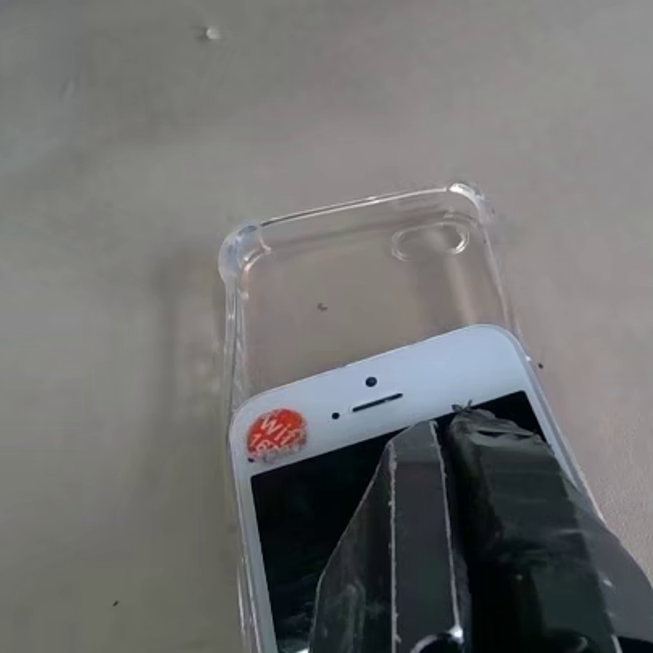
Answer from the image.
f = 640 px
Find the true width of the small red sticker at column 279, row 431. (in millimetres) 11
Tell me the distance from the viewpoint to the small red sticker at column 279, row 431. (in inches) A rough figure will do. 4
